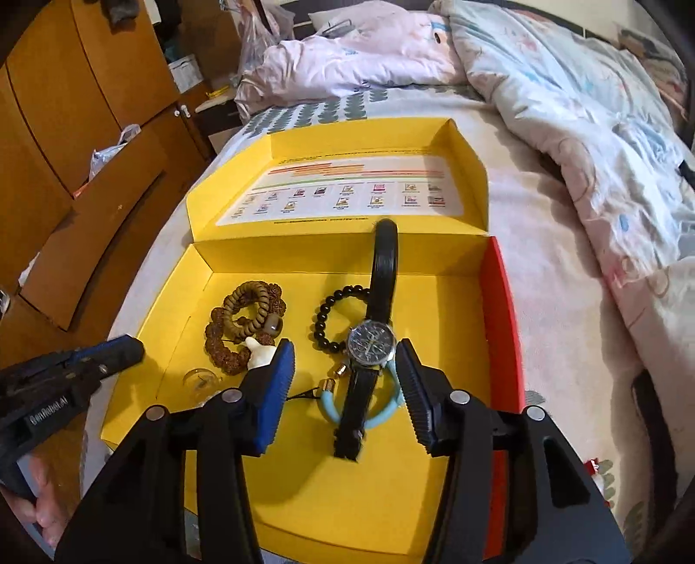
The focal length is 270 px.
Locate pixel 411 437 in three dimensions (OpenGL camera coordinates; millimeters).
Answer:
(49, -114, -164)

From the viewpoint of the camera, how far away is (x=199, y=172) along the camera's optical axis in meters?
1.374

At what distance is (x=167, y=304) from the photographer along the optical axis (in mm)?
255

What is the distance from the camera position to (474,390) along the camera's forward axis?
176mm

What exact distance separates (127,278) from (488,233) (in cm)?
115.4

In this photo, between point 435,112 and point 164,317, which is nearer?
point 164,317

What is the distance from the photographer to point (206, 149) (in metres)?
1.361

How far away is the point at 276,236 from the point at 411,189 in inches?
6.07

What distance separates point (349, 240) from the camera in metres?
0.246

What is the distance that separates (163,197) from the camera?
97.7 centimetres

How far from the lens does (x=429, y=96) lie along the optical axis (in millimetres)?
528

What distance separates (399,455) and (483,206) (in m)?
0.214

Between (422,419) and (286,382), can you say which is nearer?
(422,419)

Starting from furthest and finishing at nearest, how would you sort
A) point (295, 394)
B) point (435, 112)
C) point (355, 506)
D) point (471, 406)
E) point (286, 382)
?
point (435, 112)
point (295, 394)
point (355, 506)
point (286, 382)
point (471, 406)

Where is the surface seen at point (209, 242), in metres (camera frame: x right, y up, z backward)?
(-0.156, 0.043, -0.284)

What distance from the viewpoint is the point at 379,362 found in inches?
7.45

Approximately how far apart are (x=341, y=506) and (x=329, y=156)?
457 millimetres

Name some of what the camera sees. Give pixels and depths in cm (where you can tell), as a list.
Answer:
- wristwatch [372,342]: 19.9 cm
- light blue bangle [330,408]
- black bead bracelet [322,319]
